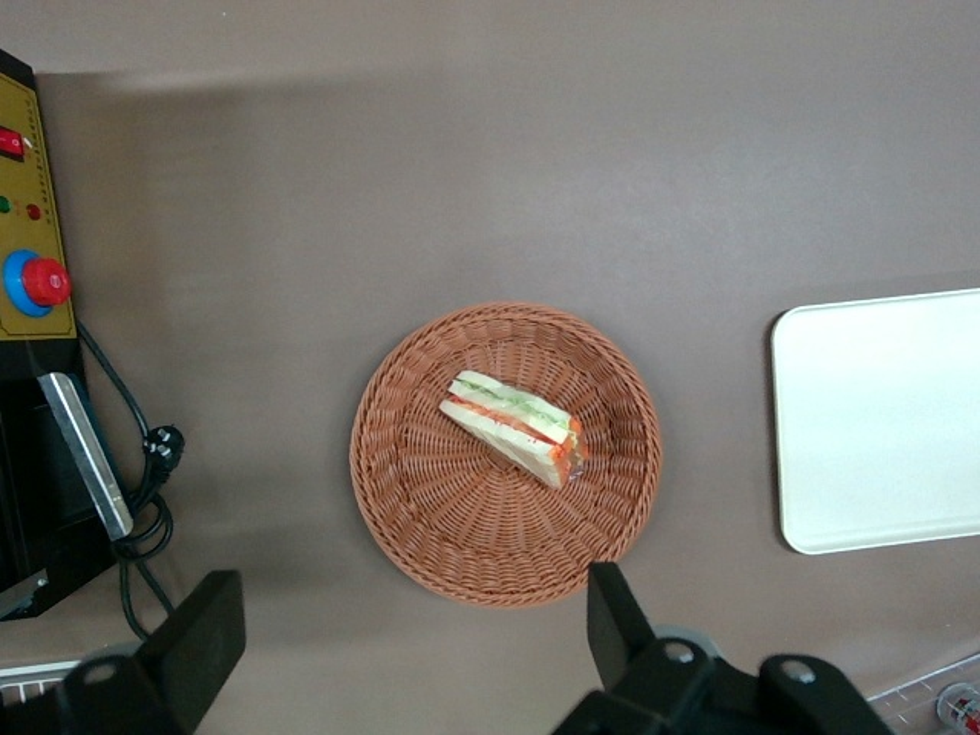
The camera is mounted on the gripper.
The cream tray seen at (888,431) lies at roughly 0.628 m from the camera.
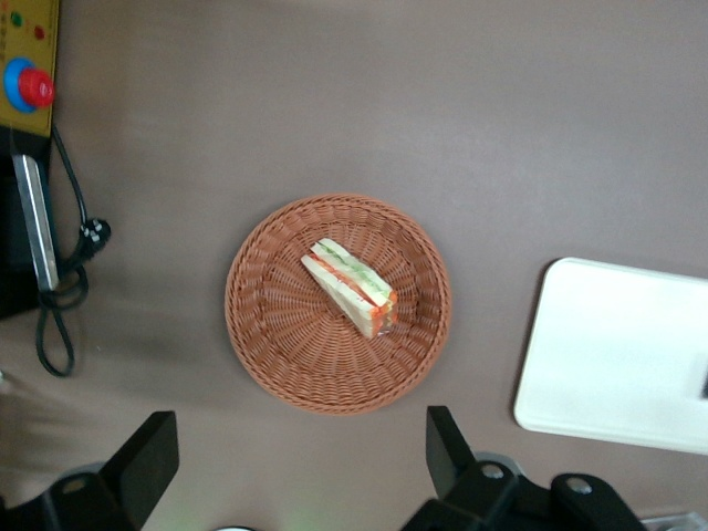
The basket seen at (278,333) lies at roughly 0.598 m from the camera.
